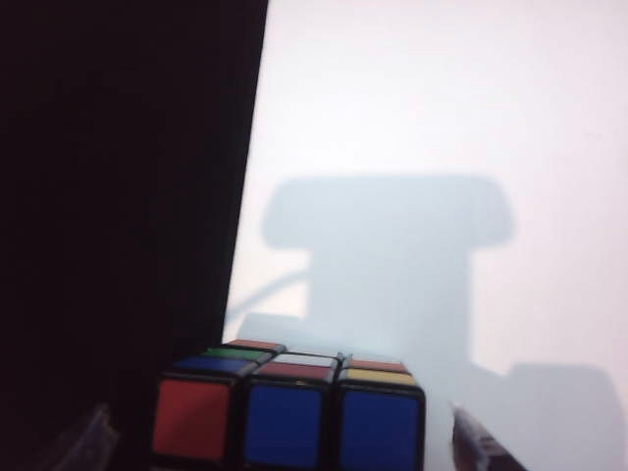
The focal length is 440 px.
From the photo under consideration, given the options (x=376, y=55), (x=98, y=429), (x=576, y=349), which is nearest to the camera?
(x=98, y=429)

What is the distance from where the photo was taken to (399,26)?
0.166 metres

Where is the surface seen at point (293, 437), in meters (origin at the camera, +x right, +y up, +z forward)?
(-0.005, -0.042, 0.093)

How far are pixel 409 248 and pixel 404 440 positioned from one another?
2.91 inches

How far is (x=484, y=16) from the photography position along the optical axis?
0.163 meters

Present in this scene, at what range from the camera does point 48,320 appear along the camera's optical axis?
16.1 centimetres

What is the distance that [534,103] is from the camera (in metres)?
0.157

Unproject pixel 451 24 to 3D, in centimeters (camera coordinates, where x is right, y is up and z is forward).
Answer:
(4.8, 7.7, 16.4)

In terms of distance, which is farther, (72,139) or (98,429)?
(72,139)

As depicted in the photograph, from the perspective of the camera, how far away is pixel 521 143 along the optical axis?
155 mm

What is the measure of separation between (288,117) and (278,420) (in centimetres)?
10.9

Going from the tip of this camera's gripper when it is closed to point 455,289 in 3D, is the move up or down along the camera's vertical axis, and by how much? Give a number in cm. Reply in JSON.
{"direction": "up", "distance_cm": 1.8}

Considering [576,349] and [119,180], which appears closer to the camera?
[576,349]

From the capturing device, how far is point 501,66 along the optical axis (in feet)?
0.525

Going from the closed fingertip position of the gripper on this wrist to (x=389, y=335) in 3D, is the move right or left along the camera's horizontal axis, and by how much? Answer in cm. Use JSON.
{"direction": "right", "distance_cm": 3.2}

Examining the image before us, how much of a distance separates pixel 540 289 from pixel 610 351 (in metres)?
0.028

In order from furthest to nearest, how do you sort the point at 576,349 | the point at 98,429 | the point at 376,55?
the point at 376,55 > the point at 576,349 > the point at 98,429

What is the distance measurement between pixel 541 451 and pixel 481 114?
113 mm

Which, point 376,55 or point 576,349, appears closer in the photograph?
point 576,349

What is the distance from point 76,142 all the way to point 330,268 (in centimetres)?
10.8

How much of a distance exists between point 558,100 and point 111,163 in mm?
163

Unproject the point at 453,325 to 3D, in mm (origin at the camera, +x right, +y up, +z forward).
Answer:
(45, -30, 148)

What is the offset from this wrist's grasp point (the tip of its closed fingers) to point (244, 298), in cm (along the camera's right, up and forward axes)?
(-1.7, 1.4, 6.1)

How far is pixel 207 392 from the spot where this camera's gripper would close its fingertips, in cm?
1.6

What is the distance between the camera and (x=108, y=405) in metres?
0.154

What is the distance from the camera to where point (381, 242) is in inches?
6.10

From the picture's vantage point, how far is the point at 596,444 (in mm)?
139
